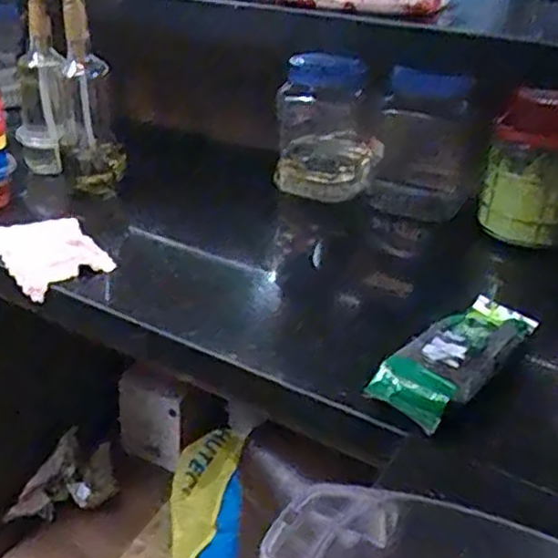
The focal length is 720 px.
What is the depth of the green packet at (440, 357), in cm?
72.0
